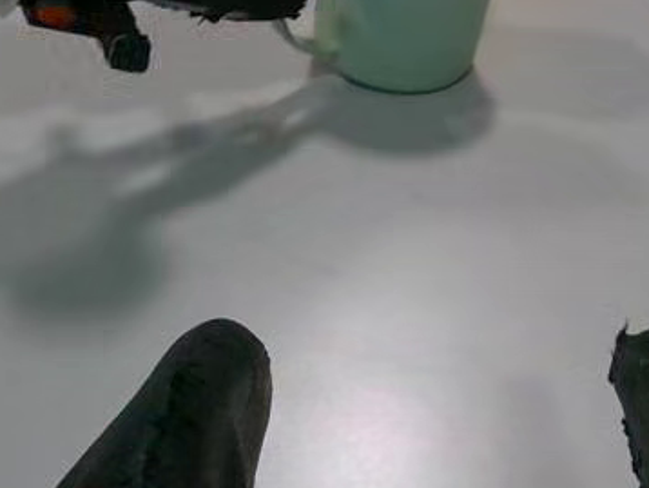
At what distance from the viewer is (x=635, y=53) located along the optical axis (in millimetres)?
361

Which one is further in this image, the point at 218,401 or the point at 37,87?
the point at 37,87

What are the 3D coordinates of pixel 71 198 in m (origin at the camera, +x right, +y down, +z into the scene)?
(-0.090, -0.016, 0.277)

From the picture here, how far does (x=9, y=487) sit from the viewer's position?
19.8 centimetres

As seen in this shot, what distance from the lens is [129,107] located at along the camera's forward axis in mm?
316

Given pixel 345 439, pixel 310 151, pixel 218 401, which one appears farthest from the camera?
pixel 310 151

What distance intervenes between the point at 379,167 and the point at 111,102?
11.6 cm

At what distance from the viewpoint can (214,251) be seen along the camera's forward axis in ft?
0.850

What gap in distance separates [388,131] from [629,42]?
0.152m

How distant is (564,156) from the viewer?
0.302 m

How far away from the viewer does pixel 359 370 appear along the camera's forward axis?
22.5 cm

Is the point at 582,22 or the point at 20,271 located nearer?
the point at 20,271

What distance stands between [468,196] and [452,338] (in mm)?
71

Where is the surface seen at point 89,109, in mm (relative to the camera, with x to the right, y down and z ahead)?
(-95, -54, 314)

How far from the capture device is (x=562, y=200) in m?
0.283

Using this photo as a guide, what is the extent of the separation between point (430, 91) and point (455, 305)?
13.0cm

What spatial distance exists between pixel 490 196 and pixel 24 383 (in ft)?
0.572

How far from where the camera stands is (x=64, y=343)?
23.1 centimetres

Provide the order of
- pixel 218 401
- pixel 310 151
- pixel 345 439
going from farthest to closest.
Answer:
pixel 310 151, pixel 345 439, pixel 218 401

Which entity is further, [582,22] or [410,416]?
[582,22]

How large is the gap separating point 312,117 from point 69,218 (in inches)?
4.15

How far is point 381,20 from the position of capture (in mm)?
314

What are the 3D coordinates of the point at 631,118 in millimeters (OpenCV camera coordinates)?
(137, -56, 322)
